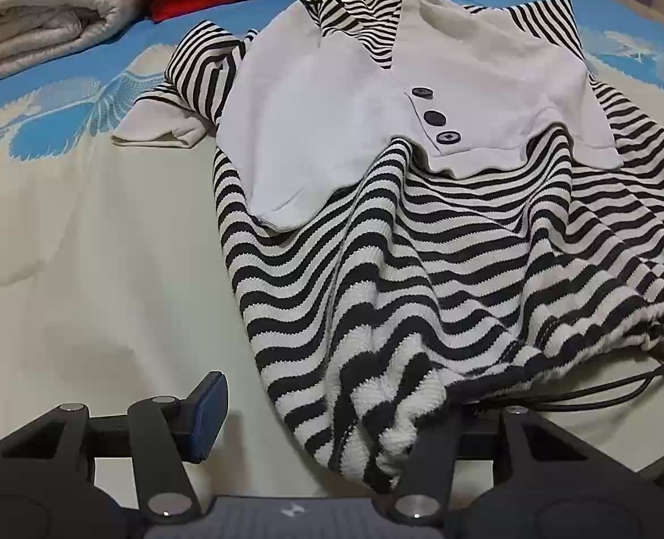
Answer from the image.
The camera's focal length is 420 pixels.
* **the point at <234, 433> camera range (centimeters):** 16.4
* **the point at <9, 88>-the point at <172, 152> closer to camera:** point at <172, 152>
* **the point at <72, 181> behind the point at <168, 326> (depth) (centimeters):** 11.9
